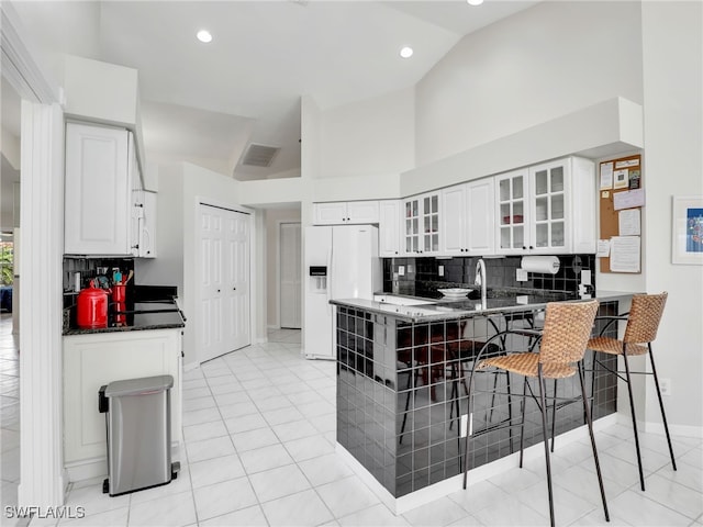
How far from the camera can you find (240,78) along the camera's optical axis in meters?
4.98

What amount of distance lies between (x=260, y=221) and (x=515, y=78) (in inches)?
157

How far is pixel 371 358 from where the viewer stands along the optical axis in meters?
2.26

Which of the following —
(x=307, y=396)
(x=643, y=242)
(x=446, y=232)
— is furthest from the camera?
(x=446, y=232)

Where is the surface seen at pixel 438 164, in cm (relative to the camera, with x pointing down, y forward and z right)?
(-115, 445, 101)

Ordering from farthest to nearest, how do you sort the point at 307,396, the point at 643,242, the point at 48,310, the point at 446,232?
1. the point at 446,232
2. the point at 307,396
3. the point at 643,242
4. the point at 48,310

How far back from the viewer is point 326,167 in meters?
5.78

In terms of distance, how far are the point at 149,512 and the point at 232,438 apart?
87 centimetres

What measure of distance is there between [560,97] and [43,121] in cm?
397

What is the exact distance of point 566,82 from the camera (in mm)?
3537

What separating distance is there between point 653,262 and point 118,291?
14.5ft

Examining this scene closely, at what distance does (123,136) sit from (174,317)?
4.26 ft

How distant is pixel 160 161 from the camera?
7242 millimetres

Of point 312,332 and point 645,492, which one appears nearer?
point 645,492

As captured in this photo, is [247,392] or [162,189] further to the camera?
[162,189]

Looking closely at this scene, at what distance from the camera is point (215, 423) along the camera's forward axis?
3.14 m

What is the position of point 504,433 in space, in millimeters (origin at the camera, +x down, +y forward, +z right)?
(1070, 2432, 966)

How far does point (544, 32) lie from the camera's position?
3719 millimetres

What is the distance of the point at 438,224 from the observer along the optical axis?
15.0 ft

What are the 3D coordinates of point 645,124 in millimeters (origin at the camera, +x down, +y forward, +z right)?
(-1046, 2902, 2212)

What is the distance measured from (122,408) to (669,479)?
3.21 meters

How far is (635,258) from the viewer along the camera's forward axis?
2961 millimetres
